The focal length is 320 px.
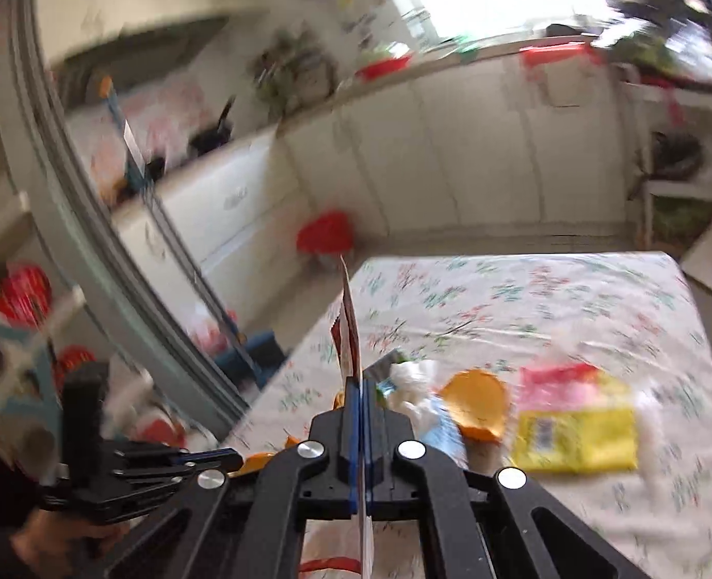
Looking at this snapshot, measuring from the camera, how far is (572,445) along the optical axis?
176 mm

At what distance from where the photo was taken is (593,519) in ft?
0.407

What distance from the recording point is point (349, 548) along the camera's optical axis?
0.184 metres

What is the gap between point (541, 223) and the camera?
42.53 inches

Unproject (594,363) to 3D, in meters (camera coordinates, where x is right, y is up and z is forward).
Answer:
(0.218, -0.063, 0.225)

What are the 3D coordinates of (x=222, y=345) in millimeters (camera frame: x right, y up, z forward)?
(-426, -172, 937)

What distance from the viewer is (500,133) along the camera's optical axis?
3.147ft

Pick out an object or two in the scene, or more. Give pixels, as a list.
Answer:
- thin red wrapper (349,321)

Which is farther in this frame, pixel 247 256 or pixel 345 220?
pixel 345 220

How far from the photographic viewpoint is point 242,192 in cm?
129.5

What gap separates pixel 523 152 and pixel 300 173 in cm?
105.4

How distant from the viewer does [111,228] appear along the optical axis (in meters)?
0.481

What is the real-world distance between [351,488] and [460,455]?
15.1 centimetres

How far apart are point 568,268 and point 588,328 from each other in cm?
10.7

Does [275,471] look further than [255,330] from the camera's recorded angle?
No

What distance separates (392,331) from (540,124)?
3.200 feet

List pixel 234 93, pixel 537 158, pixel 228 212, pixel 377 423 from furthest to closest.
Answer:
1. pixel 234 93
2. pixel 228 212
3. pixel 537 158
4. pixel 377 423

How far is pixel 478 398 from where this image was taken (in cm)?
23.9
